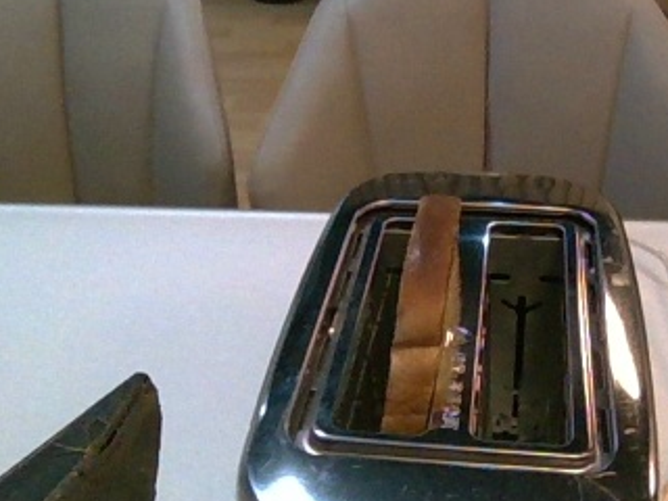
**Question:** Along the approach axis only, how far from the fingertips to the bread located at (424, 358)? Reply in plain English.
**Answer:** It's 17.9cm.

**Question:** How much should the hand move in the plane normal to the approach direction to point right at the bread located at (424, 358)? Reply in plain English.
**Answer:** Move 1.1cm to the left and 13.8cm down.

